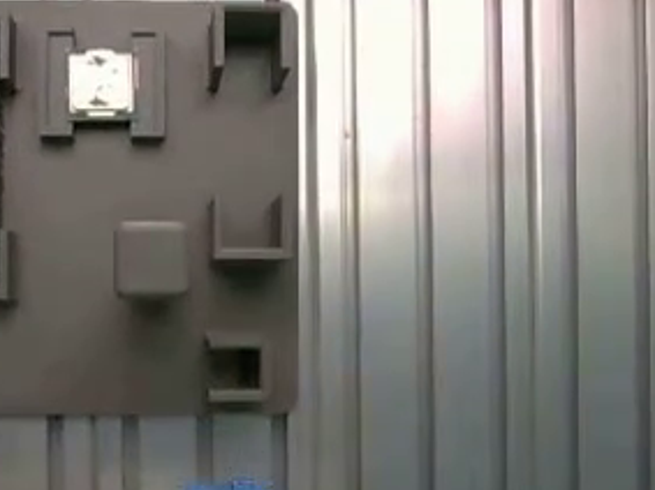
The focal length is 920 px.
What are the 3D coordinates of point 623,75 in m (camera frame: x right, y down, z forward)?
(0.158, -0.090, 0.539)

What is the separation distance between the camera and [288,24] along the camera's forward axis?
46.9 centimetres

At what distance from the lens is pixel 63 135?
462 millimetres

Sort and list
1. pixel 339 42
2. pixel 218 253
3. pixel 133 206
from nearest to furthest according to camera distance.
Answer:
pixel 218 253 < pixel 133 206 < pixel 339 42

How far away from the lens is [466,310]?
51.0cm

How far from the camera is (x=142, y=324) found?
0.471m

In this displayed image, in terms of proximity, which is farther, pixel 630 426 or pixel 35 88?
pixel 630 426

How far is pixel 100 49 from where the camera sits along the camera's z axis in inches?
18.66

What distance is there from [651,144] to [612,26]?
68 millimetres

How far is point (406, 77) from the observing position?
0.518m

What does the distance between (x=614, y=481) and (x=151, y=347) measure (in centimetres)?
26.2

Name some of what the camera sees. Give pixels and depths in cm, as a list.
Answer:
- grey holder plate [98,225]: 47.0 cm

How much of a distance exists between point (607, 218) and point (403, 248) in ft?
0.371

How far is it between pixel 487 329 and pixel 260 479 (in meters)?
0.147

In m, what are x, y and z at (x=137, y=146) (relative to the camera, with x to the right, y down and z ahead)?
(-0.099, -0.051, 0.478)

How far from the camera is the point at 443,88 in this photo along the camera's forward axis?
52.1 cm

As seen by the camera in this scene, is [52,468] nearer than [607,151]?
Yes

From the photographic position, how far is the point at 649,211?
53.3 centimetres
